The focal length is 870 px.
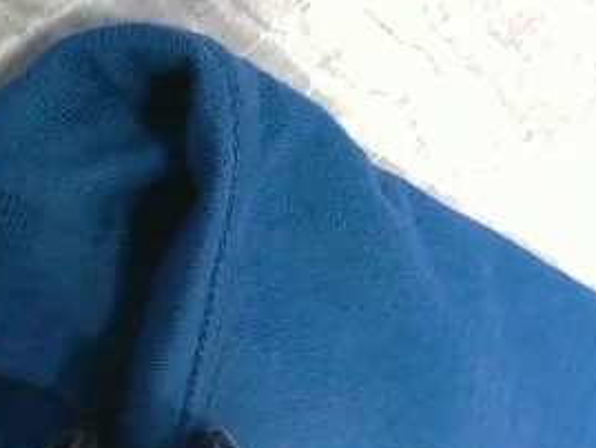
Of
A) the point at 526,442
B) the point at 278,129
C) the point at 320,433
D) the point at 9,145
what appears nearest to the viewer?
the point at 9,145

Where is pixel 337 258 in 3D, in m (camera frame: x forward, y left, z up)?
(0.162, -0.007, -0.007)

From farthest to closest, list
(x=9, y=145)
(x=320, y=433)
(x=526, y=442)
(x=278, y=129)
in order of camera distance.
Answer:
(x=526, y=442) > (x=320, y=433) > (x=278, y=129) > (x=9, y=145)

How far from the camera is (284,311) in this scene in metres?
0.16

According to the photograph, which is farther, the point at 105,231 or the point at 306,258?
the point at 306,258

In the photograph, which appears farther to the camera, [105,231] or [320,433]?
[320,433]

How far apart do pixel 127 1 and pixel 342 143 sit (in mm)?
46

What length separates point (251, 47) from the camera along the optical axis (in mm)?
141

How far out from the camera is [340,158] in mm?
153

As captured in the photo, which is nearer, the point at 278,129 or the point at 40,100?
the point at 40,100

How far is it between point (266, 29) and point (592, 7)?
0.09 metres

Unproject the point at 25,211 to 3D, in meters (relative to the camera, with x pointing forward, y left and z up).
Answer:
(0.119, 0.038, 0.002)

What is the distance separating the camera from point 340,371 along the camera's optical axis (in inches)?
6.81

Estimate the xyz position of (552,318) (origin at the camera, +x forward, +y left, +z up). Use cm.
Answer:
(22.8, -6.4, -2.4)

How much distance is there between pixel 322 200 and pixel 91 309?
46mm

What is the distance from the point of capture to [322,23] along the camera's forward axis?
149mm

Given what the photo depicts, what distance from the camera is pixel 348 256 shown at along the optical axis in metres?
0.16

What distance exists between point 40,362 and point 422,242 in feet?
0.27

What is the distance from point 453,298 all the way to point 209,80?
0.09 meters

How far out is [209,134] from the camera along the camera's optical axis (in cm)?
13.1

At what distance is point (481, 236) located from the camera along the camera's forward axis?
7.62 inches

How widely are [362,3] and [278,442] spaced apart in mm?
82

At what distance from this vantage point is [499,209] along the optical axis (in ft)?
0.66
